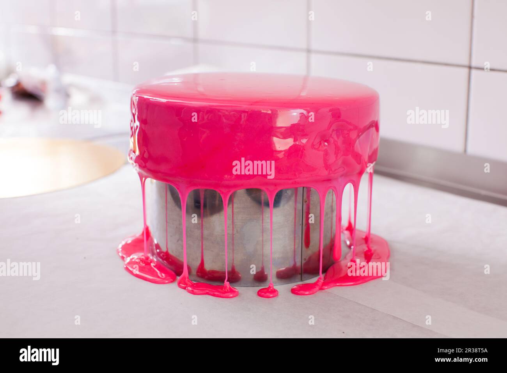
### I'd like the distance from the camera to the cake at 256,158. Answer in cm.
about 63.2 cm

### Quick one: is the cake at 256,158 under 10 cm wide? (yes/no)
no

